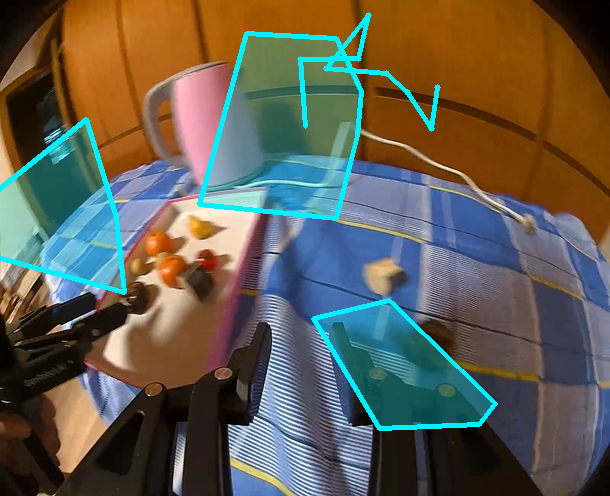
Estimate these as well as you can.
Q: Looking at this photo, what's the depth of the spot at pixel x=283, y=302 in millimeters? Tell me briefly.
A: Looks like 205 mm.
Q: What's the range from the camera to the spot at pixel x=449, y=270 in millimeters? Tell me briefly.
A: Approximately 244 mm.
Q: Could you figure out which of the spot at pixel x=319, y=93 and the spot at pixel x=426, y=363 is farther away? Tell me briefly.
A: The spot at pixel x=319, y=93.
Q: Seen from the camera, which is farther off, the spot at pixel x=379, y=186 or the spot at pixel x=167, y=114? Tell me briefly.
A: I'd go with the spot at pixel x=167, y=114.
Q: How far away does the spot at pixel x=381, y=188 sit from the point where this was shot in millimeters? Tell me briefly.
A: 366 mm.
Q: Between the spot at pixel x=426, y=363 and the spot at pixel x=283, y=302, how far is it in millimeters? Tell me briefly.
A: 135 mm
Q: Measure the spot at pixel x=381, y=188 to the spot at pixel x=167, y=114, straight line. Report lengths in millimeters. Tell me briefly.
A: Estimated: 677 mm.
